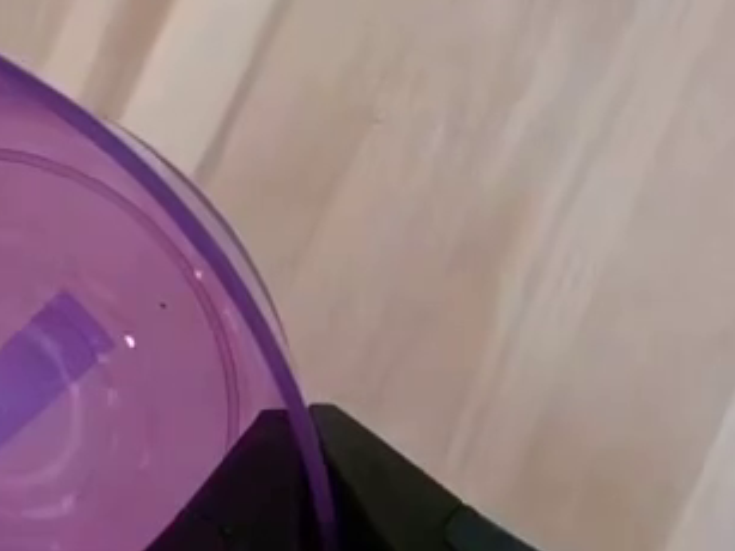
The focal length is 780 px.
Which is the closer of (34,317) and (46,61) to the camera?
(34,317)

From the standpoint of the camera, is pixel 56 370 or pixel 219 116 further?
pixel 219 116

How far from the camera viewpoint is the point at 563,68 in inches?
11.19

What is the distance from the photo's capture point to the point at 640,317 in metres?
0.263

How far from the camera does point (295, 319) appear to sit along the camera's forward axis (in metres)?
0.281

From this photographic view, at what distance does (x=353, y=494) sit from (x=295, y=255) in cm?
21.2

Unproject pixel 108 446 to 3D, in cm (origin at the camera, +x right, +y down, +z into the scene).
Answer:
(-4.5, 3.0, 12.7)

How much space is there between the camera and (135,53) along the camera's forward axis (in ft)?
1.037

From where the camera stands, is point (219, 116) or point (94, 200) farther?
point (219, 116)

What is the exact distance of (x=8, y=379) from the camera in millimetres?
124

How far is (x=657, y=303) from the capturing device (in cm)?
26.3

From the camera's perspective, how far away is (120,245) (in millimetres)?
121

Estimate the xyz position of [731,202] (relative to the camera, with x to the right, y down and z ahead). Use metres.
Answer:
(0.110, -0.022, 0.266)

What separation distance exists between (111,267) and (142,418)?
0.026 metres

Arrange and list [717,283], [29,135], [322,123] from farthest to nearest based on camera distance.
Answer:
[322,123] → [717,283] → [29,135]

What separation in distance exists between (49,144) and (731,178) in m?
0.222

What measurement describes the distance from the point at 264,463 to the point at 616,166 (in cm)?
21.8

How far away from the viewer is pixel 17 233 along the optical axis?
11.9 centimetres

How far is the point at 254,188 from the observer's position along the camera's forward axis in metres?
0.294

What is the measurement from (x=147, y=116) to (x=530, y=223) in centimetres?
15.5

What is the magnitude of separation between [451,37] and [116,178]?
0.203 m

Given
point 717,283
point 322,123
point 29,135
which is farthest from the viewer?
point 322,123

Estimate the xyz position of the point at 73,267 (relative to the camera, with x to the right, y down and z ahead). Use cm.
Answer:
(-4.9, -0.1, 12.2)
